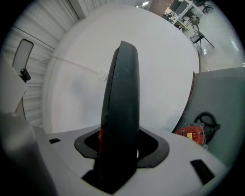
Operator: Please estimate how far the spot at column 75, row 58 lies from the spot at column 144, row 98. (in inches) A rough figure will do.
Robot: approx. 39 in
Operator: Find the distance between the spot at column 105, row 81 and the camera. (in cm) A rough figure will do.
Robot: approx. 58 cm
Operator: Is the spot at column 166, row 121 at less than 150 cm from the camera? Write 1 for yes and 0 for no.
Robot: 1
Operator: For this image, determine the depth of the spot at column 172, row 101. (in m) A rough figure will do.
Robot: approx. 0.63 m
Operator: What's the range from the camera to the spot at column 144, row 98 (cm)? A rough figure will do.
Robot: approx. 61 cm
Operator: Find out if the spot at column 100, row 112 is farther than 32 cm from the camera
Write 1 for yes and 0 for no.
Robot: 1
